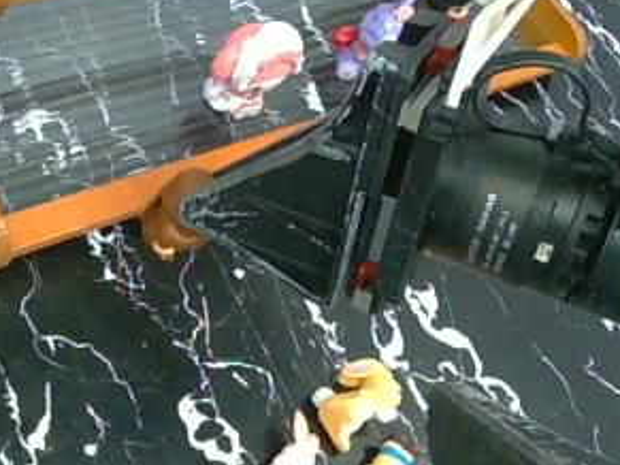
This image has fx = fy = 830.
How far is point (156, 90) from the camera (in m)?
0.517
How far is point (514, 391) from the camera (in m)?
0.501
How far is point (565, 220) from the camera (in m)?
0.272
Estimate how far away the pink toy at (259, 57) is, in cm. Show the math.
Actual size ≈ 6.5 cm
Endpoints: (212, 108), (290, 25)
Apparent size = √((290 - 212)² + (108 - 25)²) = 114 px
Depth = focal length × actual size / apparent size = 830 × 6.5 / 114 = 47.3 cm
